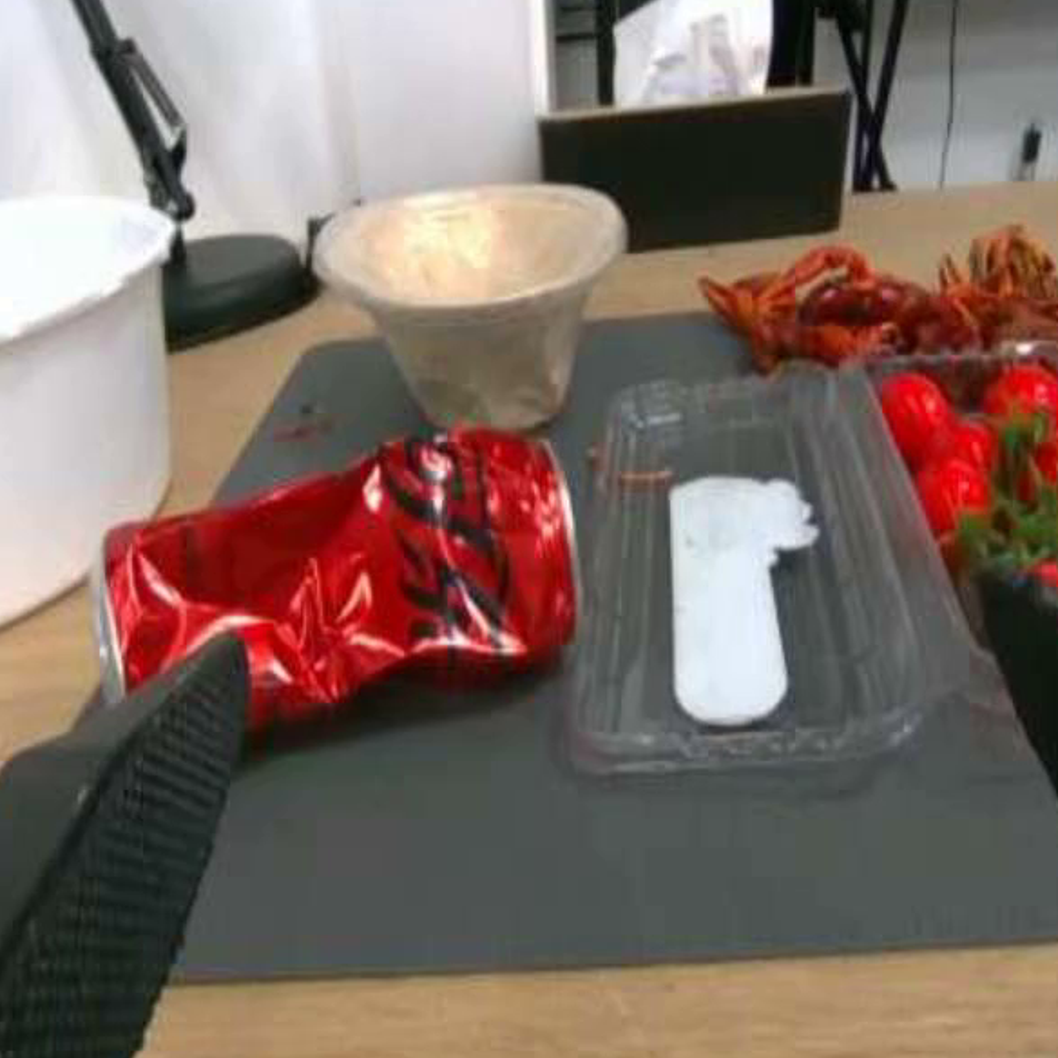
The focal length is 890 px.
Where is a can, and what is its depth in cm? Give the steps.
Pixel: (345, 569)
Edge pixels: (101, 636), (571, 528)
Apparent size = √((571 − 101)² + (636 − 528)²) = 482 px
Actual size ≈ 13.4 cm
Depth = focal length × actual size ÷ apparent size = 890 × 13.4 ÷ 482 = 24.7 cm
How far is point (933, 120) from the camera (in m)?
2.624
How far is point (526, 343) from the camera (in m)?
0.385
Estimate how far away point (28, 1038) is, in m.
0.072
